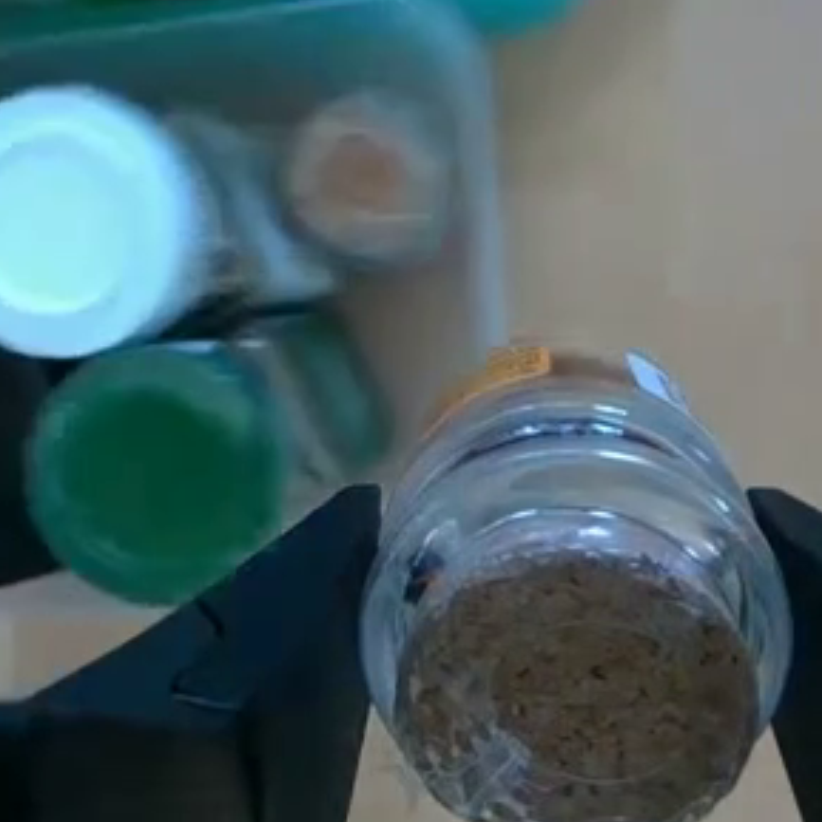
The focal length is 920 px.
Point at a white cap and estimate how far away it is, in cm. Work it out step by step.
Location: (69, 206)
Endpoints: (20, 96), (110, 344)
Size in the image = sqrt((110 - 20)^2 + (344 - 96)^2) = 264 px
Physical size: about 4.3 cm
Distance = focal length * physical size / size in the image = 920 * 4.3 / 264 = 15.0 cm
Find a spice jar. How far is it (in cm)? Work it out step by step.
Location: (573, 604)
Endpoints: (380, 707), (745, 504)
Size in the image = sqrt((745 - 380)^2 + (707 - 504)^2) = 418 px
Physical size: about 3.9 cm
Distance = focal length * physical size / size in the image = 920 * 3.9 / 418 = 8.6 cm
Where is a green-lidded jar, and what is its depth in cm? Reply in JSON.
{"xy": [200, 433], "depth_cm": 15.2}
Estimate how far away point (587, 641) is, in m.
0.079
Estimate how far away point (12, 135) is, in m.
0.149
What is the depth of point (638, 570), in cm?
7.7
